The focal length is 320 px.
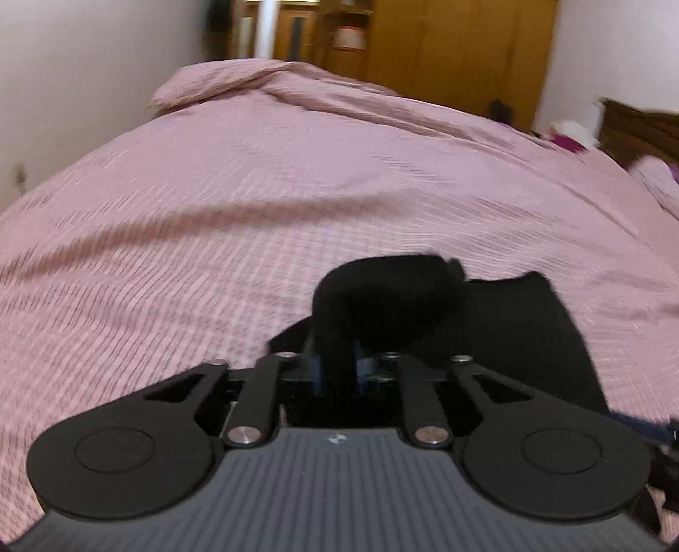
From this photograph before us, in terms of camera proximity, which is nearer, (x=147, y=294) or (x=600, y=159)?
(x=147, y=294)

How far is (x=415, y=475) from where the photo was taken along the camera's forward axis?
0.161 feet

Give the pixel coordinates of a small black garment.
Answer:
(509,331)

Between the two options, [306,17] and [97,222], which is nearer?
[97,222]

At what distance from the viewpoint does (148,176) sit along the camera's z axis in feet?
1.128

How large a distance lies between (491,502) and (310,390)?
6.6 centimetres

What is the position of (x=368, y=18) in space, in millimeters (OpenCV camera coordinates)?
(266, -2375, 2292)

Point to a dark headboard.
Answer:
[637,128]

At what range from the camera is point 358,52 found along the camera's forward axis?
8.063ft

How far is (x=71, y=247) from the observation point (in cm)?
21.3

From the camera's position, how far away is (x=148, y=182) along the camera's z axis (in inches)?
12.97

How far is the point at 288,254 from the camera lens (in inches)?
10.47

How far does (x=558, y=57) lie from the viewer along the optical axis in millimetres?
1832

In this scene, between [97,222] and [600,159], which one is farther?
[600,159]

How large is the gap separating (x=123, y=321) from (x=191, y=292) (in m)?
0.056

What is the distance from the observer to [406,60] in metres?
2.331

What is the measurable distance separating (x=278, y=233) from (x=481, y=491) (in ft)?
0.883

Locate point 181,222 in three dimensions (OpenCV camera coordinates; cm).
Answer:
(-14.6, -4.5, 26.6)

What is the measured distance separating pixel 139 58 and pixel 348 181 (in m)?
2.314

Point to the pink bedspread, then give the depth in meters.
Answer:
[255, 204], 0.298 meters
